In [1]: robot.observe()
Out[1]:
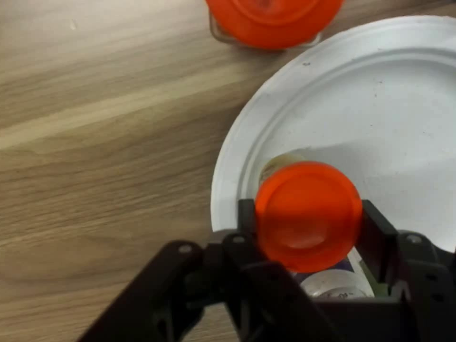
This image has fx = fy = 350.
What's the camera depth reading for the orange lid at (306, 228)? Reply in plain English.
The estimated depth of the orange lid at (306, 228) from the camera is 6.3 in.

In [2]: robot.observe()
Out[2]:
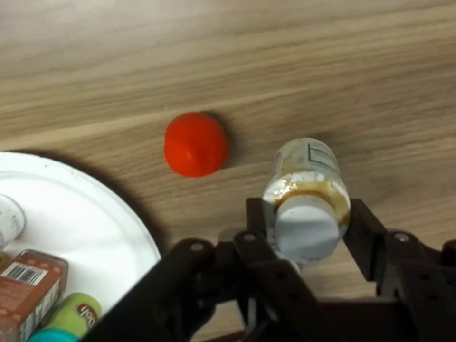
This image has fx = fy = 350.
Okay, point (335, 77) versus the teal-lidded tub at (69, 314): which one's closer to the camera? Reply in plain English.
Between point (335, 77) and the teal-lidded tub at (69, 314), the one that comes first in depth is point (335, 77).

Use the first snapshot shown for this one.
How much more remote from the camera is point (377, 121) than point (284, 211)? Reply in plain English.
The range offset of point (377, 121) beyond point (284, 211) is 2.1 in.

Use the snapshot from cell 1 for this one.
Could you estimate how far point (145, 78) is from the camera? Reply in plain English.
From where the picture was taken, point (145, 78) is about 8.5 in away.

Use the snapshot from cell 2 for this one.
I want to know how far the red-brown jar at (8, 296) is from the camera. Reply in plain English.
In camera coordinates, the red-brown jar at (8, 296) has a depth of 10.8 in.

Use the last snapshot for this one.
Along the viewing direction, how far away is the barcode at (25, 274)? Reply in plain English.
The distance between the lens and the barcode at (25, 274) is 11.7 in.

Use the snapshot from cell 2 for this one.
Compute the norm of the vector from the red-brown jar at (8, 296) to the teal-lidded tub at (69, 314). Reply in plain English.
In the real scene, the red-brown jar at (8, 296) and the teal-lidded tub at (69, 314) are separated by 2.2 in, point to point.

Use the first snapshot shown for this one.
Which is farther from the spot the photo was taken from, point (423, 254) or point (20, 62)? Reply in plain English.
Of point (423, 254) and point (20, 62), the more remote from the camera is point (20, 62).

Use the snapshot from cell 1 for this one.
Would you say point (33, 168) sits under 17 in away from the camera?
yes

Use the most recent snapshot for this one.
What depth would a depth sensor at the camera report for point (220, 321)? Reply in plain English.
Looking through the camera, point (220, 321) is about 13.4 in away.

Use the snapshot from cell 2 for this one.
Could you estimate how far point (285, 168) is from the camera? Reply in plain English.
Point (285, 168) lies at roughly 6.8 in from the camera.

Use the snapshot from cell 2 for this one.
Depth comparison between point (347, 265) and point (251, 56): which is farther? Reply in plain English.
Between point (347, 265) and point (251, 56), the more distant from the lens is point (347, 265).

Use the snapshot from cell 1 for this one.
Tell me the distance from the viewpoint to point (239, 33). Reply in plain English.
Point (239, 33) lies at roughly 4.1 in from the camera.

